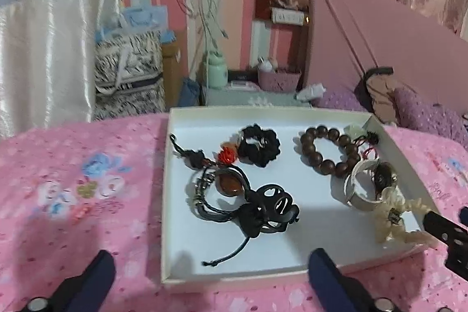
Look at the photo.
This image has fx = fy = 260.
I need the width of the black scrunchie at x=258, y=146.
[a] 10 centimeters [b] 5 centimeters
[b] 5 centimeters
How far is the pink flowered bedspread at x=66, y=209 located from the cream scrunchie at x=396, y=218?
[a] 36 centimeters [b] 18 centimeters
[a] 36 centimeters
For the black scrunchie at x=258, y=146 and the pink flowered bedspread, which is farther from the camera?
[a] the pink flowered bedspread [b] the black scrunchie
[b] the black scrunchie
